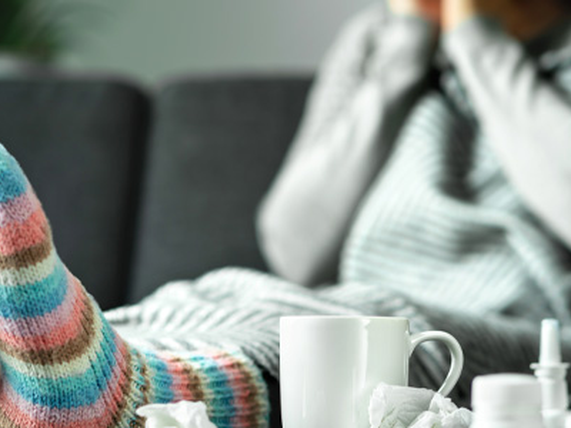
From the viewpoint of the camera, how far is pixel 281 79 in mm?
1657

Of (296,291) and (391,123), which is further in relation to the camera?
(391,123)

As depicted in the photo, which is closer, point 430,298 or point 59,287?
point 59,287

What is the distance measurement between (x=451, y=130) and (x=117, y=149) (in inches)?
19.5

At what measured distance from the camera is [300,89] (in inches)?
64.8

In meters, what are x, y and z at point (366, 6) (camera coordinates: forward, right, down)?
(2.34, 0.16, -0.40)

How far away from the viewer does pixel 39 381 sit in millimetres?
624

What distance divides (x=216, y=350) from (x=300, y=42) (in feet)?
5.59

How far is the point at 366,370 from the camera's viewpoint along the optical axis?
0.63 meters

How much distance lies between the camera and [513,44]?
53.4 inches

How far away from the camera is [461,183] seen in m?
1.34

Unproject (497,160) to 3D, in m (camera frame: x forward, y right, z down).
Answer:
(1.33, 0.23, -0.06)

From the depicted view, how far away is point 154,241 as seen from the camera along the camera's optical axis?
1.58 metres

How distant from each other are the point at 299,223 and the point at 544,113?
332 millimetres

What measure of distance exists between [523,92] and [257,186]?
427 mm

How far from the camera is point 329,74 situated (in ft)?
5.19

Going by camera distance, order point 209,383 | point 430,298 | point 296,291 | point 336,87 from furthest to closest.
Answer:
point 336,87
point 430,298
point 296,291
point 209,383

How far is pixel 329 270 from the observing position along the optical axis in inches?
57.6

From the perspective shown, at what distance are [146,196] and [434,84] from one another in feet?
1.39

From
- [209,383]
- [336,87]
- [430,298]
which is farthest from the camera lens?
[336,87]

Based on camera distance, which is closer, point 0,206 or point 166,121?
point 0,206

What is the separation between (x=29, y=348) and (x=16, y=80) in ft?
3.71

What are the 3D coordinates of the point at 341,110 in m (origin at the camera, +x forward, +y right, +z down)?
(1.53, 0.07, -0.13)
